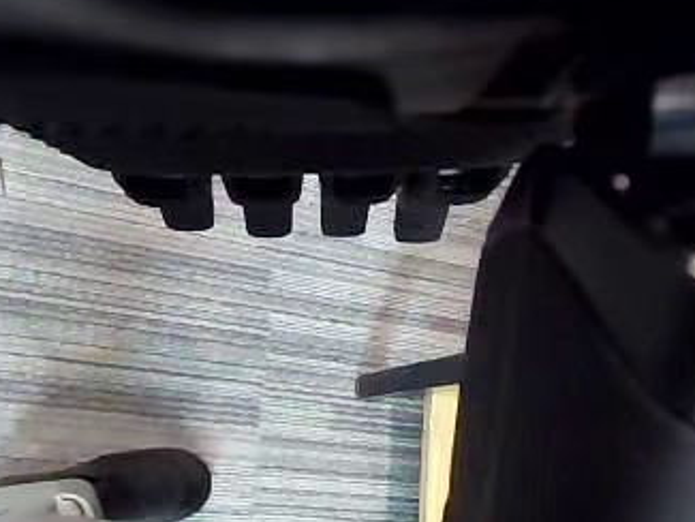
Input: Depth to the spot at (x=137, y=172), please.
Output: 71 mm
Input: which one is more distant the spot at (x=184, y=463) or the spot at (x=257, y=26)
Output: the spot at (x=184, y=463)
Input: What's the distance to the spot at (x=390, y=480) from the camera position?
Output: 571 mm
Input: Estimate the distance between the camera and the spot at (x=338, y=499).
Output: 550 mm
